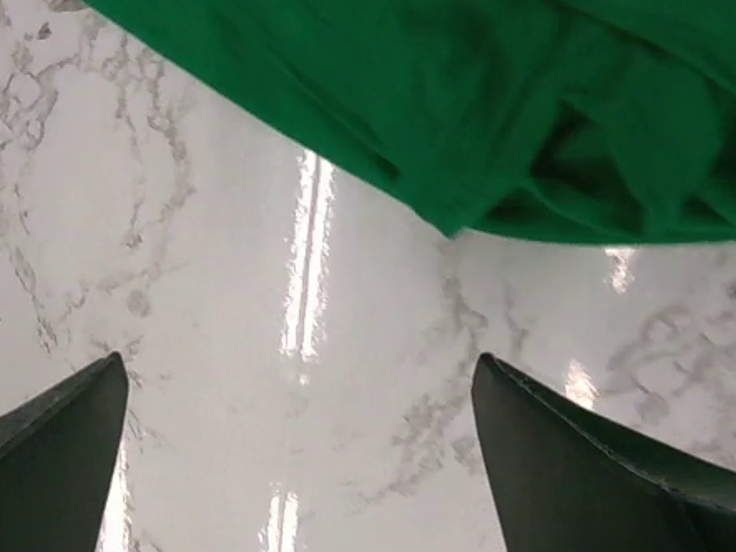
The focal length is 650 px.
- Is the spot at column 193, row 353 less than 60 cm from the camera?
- Yes.
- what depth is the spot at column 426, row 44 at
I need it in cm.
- Around 21.3 cm.
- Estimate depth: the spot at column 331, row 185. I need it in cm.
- Around 25.9 cm.
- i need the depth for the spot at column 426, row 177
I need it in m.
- Around 0.221 m.
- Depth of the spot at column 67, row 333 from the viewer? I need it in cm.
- Around 31.2 cm.
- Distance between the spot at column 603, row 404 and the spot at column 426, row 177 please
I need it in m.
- Around 0.114 m.
